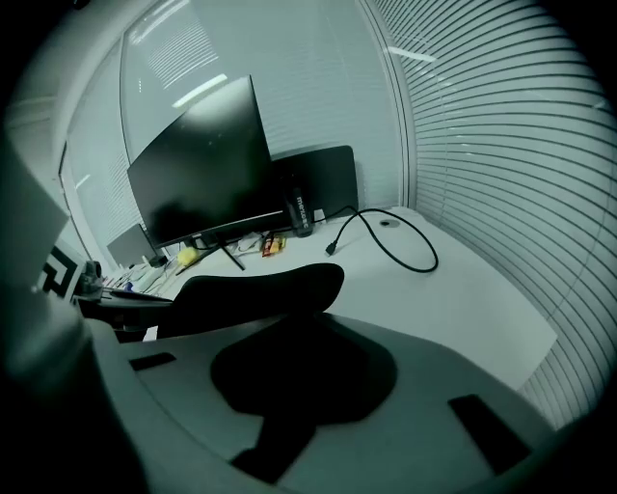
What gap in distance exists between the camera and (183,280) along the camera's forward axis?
0.389 m

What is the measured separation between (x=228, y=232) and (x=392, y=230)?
0.570 meters

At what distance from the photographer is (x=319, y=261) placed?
335 millimetres

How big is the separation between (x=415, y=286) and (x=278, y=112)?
61.2 centimetres

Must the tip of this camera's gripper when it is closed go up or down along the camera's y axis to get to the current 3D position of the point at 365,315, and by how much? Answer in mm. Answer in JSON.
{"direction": "down", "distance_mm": 53}

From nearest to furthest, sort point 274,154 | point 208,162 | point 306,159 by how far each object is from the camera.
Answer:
point 208,162 < point 306,159 < point 274,154

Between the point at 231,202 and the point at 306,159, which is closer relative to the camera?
the point at 231,202

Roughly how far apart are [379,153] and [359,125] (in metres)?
0.119

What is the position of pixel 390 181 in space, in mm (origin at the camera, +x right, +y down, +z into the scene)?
(301, -238, 481)

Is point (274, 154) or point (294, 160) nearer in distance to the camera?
point (294, 160)

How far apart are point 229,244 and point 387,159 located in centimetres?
66.2

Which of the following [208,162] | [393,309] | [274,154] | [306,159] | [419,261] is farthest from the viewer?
[274,154]

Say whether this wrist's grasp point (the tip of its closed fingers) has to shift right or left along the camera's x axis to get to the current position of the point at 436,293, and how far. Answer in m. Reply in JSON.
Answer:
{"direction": "right", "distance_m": 0.213}

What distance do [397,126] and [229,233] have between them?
0.734 m

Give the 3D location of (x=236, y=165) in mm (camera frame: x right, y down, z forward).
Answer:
(-172, -186, 294)

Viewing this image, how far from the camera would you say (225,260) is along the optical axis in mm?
435

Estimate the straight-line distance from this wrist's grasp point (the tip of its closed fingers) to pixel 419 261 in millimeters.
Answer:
275

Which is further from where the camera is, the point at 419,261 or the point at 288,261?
the point at 288,261

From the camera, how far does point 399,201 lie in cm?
51.3

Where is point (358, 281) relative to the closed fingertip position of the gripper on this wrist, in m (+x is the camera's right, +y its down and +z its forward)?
(0.096, 0.014, 0.153)

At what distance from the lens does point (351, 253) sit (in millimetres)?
336

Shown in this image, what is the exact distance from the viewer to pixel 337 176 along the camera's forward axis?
0.431 metres

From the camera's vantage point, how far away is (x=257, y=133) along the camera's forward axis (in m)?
0.260

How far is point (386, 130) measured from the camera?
0.391 metres

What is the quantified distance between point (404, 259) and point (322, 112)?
0.501 meters

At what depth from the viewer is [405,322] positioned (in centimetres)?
17.0

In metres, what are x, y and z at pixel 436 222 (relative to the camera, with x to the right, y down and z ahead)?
(0.420, -0.077, 0.396)
